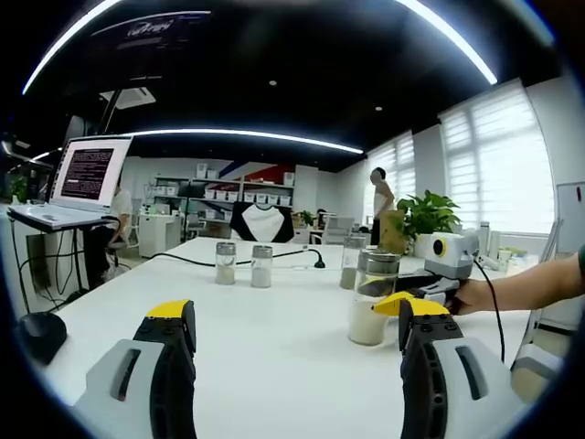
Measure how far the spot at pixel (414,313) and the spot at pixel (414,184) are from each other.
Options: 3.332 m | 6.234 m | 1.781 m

3.332 m

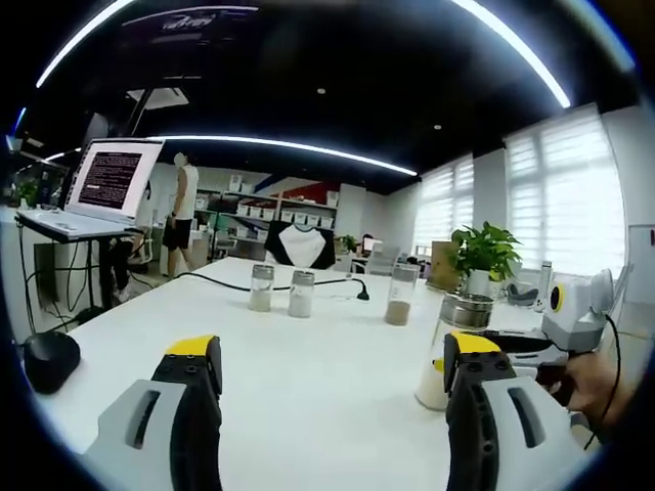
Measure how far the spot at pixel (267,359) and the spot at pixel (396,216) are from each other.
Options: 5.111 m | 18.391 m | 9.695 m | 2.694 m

5.111 m

